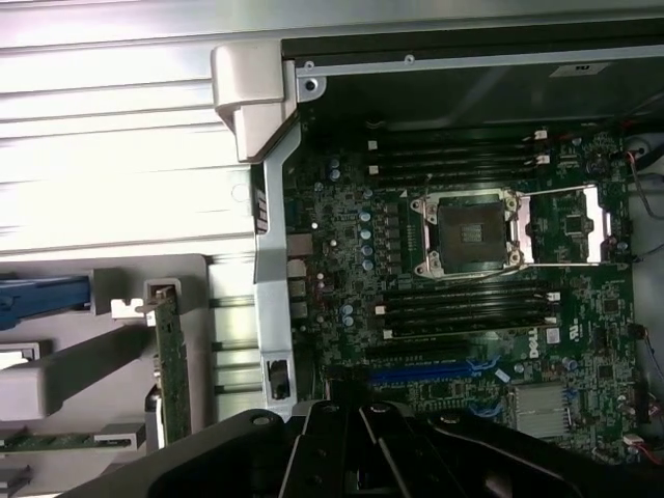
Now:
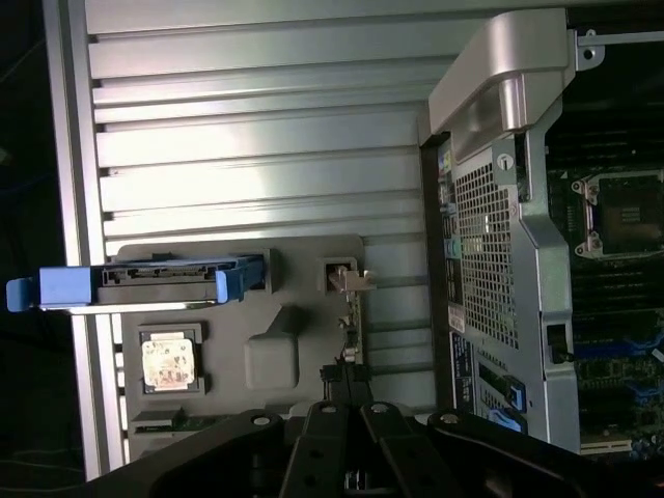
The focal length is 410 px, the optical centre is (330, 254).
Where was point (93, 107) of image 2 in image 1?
out of view
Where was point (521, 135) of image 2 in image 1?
[259, 165]
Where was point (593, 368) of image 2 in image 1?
[436, 389]
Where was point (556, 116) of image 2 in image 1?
[292, 147]
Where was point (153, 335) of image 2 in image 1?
out of view
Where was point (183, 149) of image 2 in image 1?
[28, 169]
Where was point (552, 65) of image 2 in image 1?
[269, 97]
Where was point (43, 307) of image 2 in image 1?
out of view
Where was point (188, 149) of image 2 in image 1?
[34, 169]
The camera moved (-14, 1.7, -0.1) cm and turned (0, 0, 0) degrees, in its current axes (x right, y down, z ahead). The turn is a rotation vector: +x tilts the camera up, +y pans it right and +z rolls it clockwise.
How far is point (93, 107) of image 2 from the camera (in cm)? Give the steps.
Same point in image 1: out of view, so can't triangulate
Depth by eye ≈ 36.8 cm
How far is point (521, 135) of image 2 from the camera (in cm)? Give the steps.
Same point in image 1: (259, 165)
Lens distortion: small
Without the rotation = (259, 165) rotated by (0, 0, 0) degrees = (259, 165)
Shift in x = 259 - 521 = -262 px
Pixels from centre = 259 - 330 = -71 px
Depth = (focal length × move right - pixels from centre × move ahead) / shift = (410 × (-14) - (-71) × (-0.1)) / (-262) = (-5740 - 7.1) / (-262) = -5747.1 / (-262) = 21.9 cm
